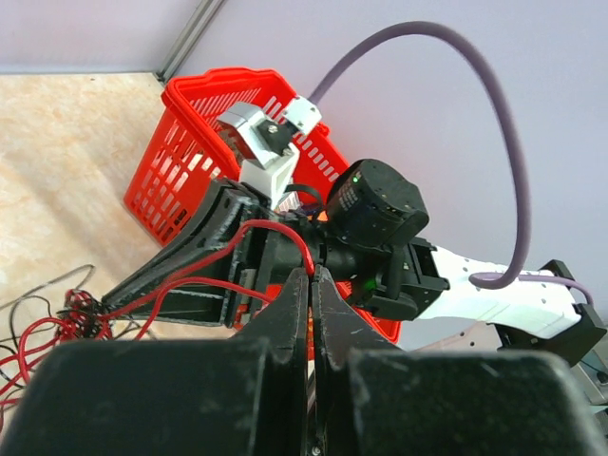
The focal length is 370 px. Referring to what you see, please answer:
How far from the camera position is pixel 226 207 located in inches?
10.11

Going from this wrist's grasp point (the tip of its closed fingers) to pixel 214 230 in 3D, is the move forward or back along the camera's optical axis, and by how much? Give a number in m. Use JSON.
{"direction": "forward", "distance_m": 0.103}

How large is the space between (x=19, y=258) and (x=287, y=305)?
19.54 inches

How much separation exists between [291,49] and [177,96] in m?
0.414

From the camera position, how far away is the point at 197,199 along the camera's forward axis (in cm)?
51.5

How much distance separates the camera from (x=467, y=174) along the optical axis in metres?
0.730

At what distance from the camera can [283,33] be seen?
0.766 metres

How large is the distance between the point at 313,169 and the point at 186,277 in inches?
20.51

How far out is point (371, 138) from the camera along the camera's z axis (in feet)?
2.548

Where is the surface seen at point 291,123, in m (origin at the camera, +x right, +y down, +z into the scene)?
(-0.012, -0.072, 0.253)

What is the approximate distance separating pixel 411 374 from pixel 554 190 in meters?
0.796

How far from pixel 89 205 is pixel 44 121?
0.526 feet

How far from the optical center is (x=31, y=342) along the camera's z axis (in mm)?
416

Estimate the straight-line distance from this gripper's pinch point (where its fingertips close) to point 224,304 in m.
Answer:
0.139

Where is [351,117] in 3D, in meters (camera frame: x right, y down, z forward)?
(0.090, -0.233, 0.777)

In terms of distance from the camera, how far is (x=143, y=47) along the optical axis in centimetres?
76.7

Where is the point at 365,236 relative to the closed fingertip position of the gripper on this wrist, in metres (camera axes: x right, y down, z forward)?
(0.043, -0.013, 0.138)

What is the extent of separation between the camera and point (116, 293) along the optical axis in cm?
24.8

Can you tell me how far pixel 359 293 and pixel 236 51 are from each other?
70.0 cm

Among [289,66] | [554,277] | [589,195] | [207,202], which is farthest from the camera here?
[289,66]

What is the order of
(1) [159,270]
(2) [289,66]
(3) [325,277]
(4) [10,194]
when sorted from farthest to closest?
(2) [289,66]
(4) [10,194]
(1) [159,270]
(3) [325,277]

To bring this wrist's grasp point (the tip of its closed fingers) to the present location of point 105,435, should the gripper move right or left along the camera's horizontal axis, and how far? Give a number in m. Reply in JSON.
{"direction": "left", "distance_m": 0.017}

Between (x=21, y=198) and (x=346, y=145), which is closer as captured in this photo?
(x=21, y=198)

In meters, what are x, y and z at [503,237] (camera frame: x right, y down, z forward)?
(0.396, 0.017, 0.749)

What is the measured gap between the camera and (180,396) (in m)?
0.031

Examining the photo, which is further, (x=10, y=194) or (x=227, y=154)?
(x=10, y=194)

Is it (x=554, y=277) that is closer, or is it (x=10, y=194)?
(x=554, y=277)
